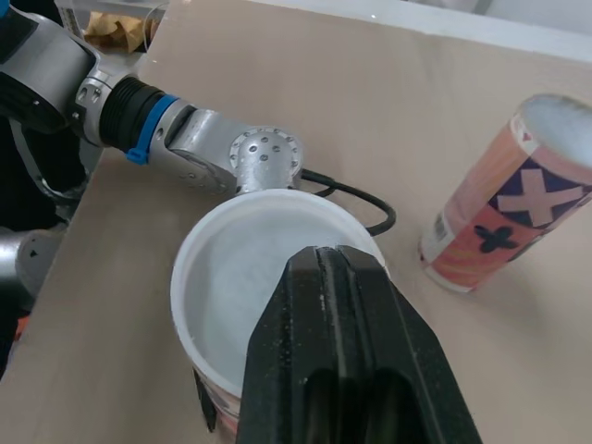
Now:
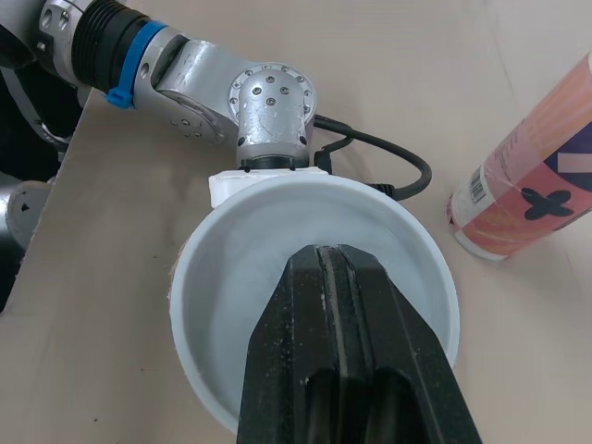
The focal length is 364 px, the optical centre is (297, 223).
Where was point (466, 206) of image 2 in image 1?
[433, 244]
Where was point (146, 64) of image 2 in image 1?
[161, 129]
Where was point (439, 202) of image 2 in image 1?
[412, 242]
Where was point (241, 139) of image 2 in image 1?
[238, 187]
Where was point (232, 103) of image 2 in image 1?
[232, 159]
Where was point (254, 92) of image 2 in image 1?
[251, 149]
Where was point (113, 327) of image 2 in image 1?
[121, 355]
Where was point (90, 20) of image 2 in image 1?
[117, 95]
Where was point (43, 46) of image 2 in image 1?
[77, 115]
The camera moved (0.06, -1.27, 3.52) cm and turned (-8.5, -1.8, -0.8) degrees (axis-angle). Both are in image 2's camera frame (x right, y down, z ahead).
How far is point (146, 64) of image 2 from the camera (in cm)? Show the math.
Same point in image 1: (161, 129)
Lens distortion: small
Corrected for the turn = (161, 129) rotated by (8.5, 1.8, 0.8) degrees = (169, 68)
Shift in x = 169 - 146 = 23 px
Pixels from centre = 169 - 297 = -128 px
Depth = (focal length · move right - pixels from centre · move ahead) / shift = (364 · 0.06 - (-128) · 3.52) / 23 = (21.84 - (-450.56)) / 23 = 472.4 / 23 = 20.5 cm
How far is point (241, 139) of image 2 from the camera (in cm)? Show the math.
Same point in image 1: (238, 187)
Lens distortion: small
Corrected for the turn = (238, 187) rotated by (8.5, 1.8, 0.8) degrees = (249, 131)
Shift in x = 249 - 241 = 8 px, too small to triangulate
Estimated depth ≈ 21.0 cm
